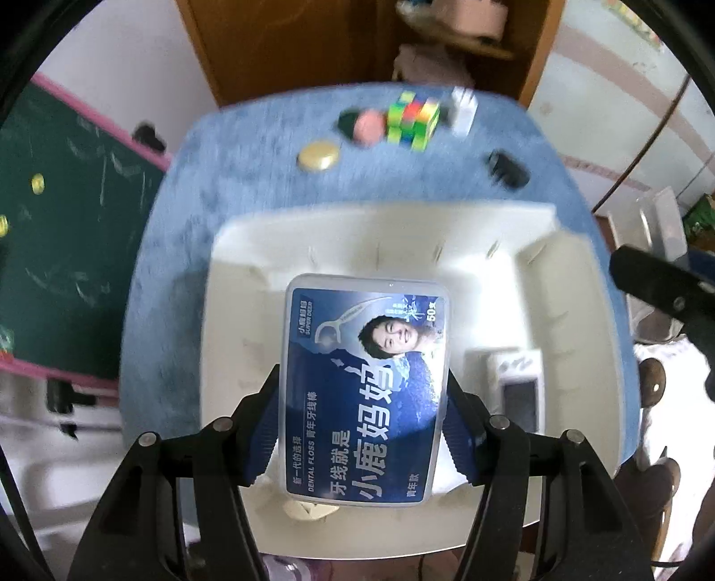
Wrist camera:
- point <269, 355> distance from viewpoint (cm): 24
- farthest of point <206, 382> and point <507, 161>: point <507, 161>
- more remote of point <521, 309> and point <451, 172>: point <451, 172>
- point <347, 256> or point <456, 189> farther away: point <456, 189>
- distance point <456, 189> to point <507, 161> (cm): 9
